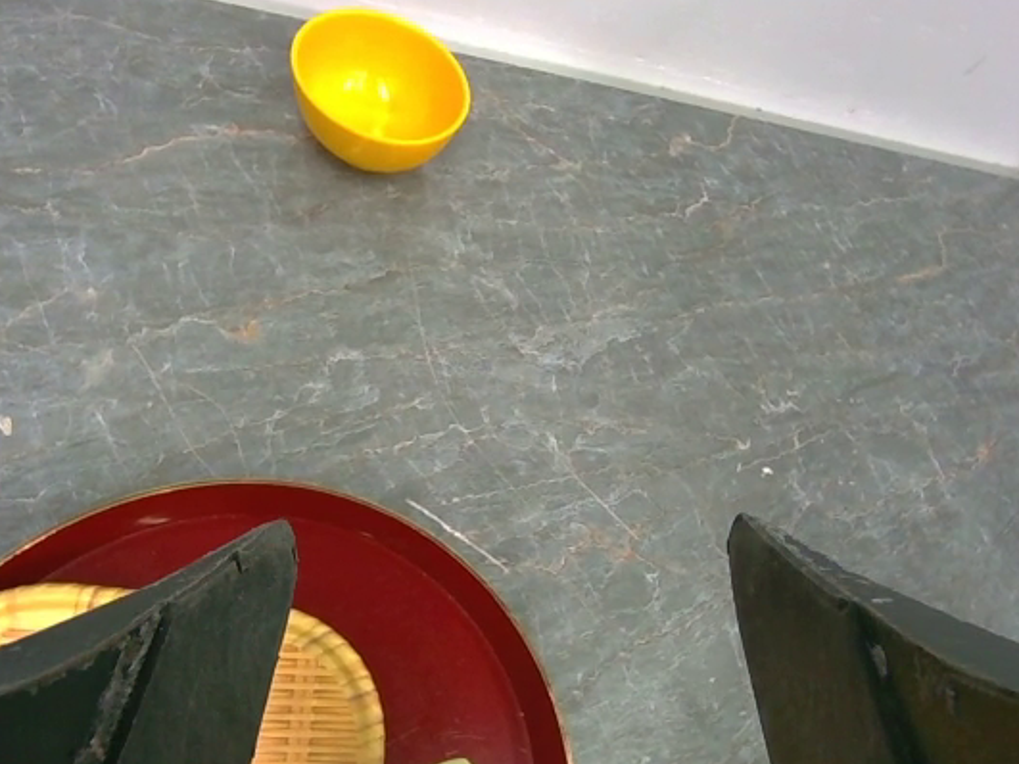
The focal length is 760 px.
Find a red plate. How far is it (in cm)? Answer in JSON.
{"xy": [459, 680], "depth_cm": 38.5}
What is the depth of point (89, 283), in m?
0.405
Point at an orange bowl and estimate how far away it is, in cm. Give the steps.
Pixel: (382, 91)
Endpoints: (310, 22), (439, 151)
Apparent size = √((439 - 310)² + (151 - 22)²) = 182 px
Actual size ≈ 11.3 cm
Distance = focal length · actual size / apparent size = 760 · 11.3 / 182 = 47.2 cm
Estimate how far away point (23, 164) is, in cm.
41.9
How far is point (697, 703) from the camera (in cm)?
43.2
